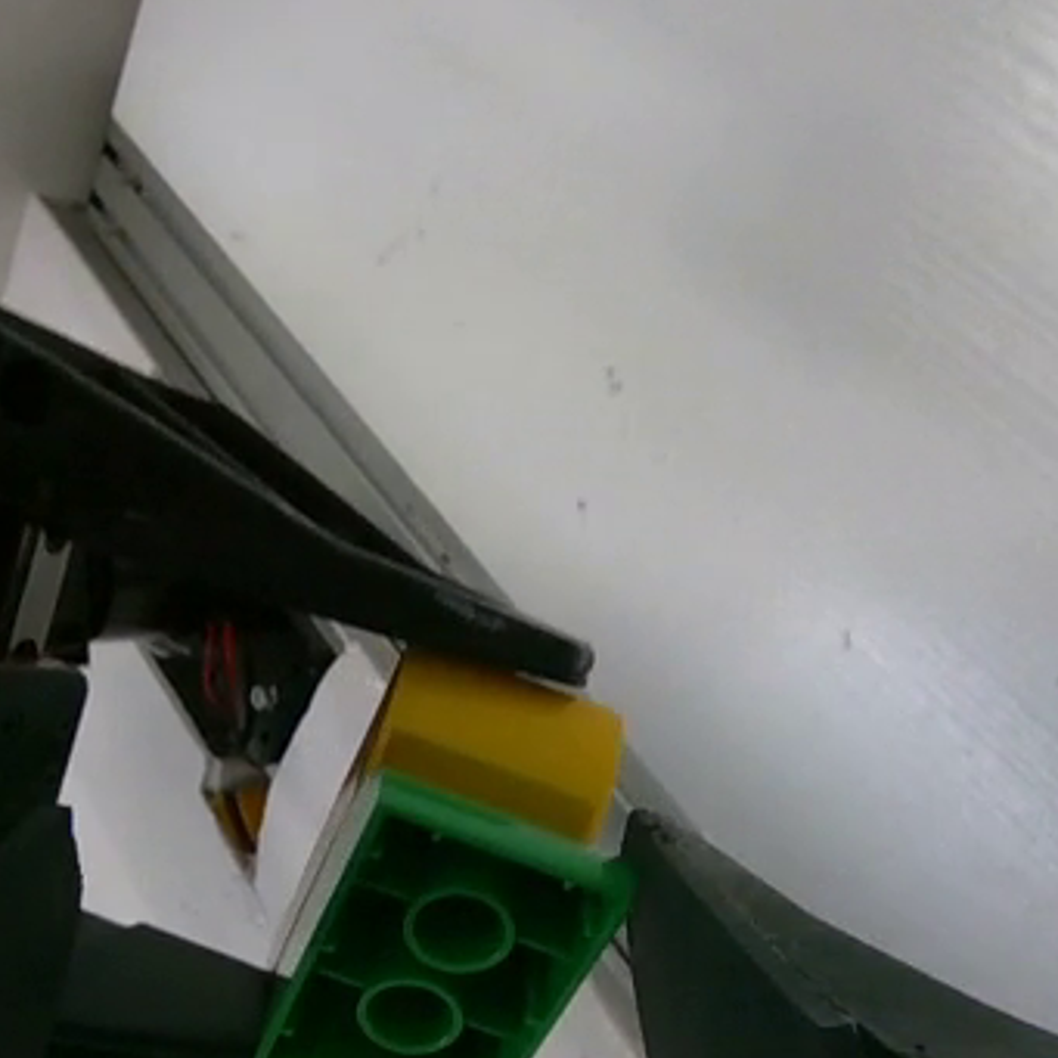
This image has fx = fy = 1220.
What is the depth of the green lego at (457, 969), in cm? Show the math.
Real size ~ 3.2 cm
Edges: (311, 911), (558, 1010)
Size in pixels = sqrt((558 - 311)**2 + (1010 - 911)**2) = 266 px
Depth = focal length * real size / size in pixels = 1220 * 3.2 / 266 = 14.7 cm
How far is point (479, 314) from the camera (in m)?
0.426
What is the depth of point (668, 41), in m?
0.354
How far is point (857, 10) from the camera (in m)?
0.307
